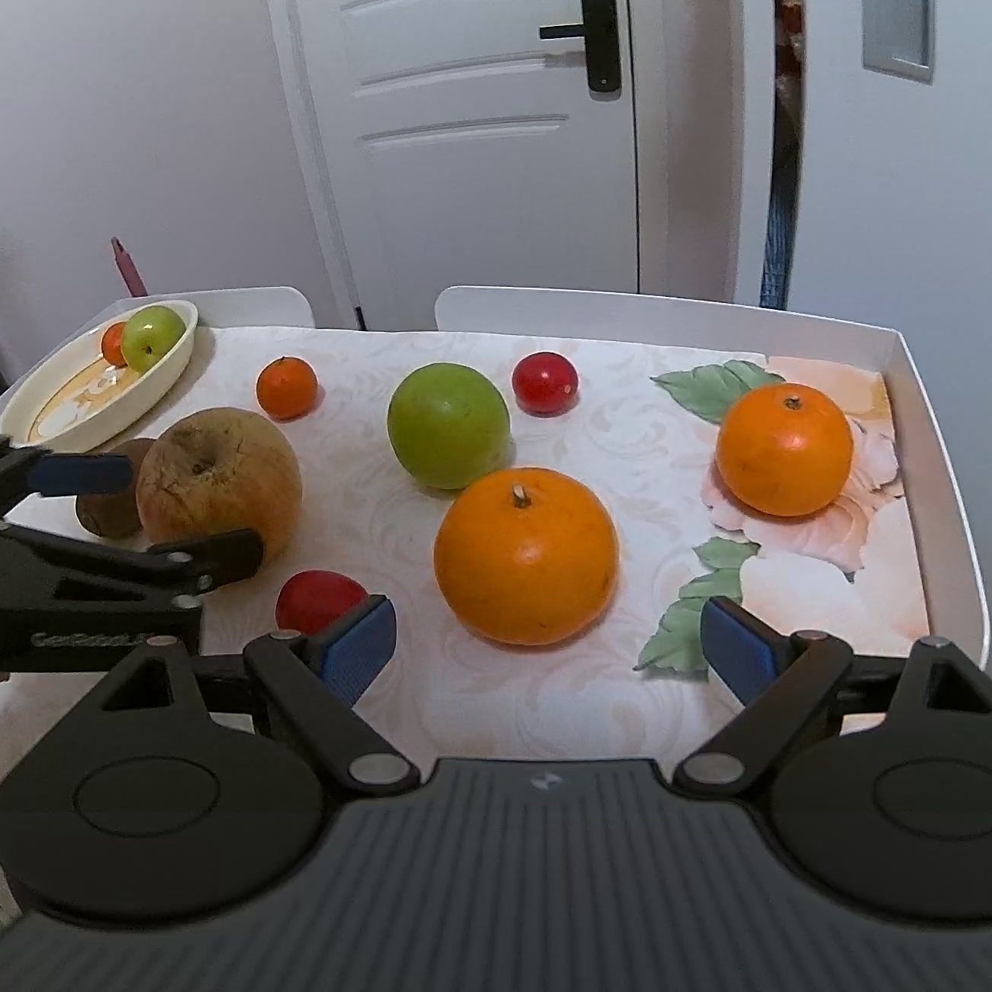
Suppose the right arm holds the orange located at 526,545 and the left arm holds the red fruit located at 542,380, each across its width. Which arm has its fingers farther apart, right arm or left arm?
Right arm.
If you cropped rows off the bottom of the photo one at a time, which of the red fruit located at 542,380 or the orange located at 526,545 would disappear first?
The orange.
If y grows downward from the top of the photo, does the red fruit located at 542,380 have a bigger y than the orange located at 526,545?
No.
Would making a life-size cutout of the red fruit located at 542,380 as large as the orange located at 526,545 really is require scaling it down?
No.
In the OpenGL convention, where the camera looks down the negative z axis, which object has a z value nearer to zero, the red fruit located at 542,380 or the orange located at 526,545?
The orange.
